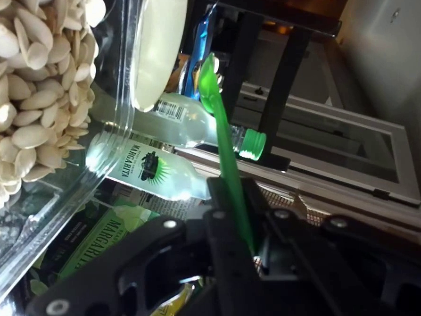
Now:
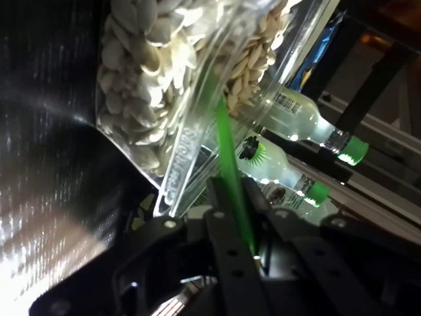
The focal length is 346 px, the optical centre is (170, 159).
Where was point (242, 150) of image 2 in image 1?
[142, 171]
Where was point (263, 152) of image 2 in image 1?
[165, 167]
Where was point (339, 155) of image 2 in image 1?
[240, 152]
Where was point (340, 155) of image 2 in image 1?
[240, 152]
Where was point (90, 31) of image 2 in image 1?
out of view
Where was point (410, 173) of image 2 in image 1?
[351, 144]
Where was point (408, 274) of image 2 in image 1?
on the gripper
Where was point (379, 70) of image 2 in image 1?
[288, 56]
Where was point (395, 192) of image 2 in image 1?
[342, 165]
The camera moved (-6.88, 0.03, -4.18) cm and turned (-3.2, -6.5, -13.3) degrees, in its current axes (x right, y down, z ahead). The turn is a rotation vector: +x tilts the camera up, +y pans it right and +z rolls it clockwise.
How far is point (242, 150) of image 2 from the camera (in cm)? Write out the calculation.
In image 1: (142, 171)
Lens distortion: small
With the camera's turn undone = (142, 171) rotated by (3.2, 6.5, 13.3) degrees = (181, 150)
Disparity in x = 181 - 242 = -61 px
Pixels from centre = 181 - 170 = 11 px
Depth = (focal length * move right - pixels from centre * move ahead) / disparity = (346 * (-6.88) - 11 * (-4.18)) / (-61) = (-2380.48 - (-45.98)) / (-61) = -2334.5 / (-61) = 38.3 cm
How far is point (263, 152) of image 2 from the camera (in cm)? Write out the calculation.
In image 1: (165, 167)
Lens distortion: small
With the camera's turn undone = (165, 167) rotated by (3.2, 6.5, 13.3) degrees = (205, 151)
Disparity in x = 205 - 263 = -58 px
Pixels from centre = 205 - 170 = 35 px
Depth = (focal length * move right - pixels from centre * move ahead) / disparity = (346 * (-6.88) - 35 * (-4.18)) / (-58) = (-2380.48 - (-146.3)) / (-58) = -2234.18 / (-58) = 38.5 cm
